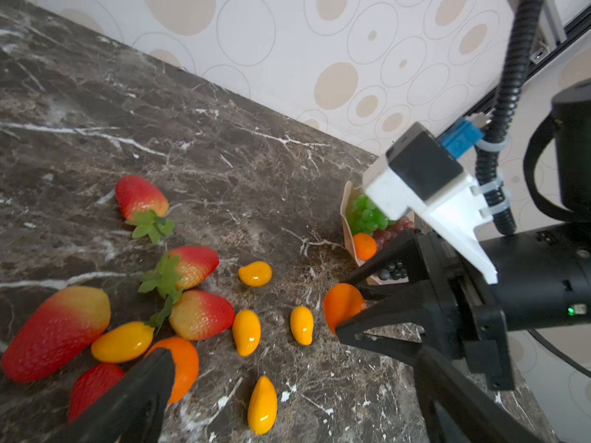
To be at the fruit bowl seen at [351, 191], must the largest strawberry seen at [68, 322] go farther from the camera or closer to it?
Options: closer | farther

farther

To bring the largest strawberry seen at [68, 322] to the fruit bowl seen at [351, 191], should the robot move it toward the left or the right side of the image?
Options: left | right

right

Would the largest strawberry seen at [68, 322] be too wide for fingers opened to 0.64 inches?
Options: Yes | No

Yes

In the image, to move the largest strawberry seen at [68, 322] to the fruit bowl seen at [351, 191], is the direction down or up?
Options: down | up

up

